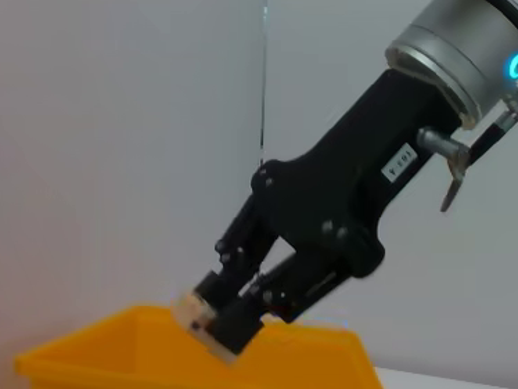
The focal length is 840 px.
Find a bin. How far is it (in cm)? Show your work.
Position in the image: (130, 377)
Endpoints: (20, 373), (374, 373)
Apparent size = 374 - 20 = 354 px
Actual size: about 23.4 cm
Depth = focal length * actual size / apparent size = 840 * 23.4 / 354 = 55.5 cm
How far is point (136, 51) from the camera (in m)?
0.724
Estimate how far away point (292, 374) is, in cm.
61.2
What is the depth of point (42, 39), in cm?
62.0
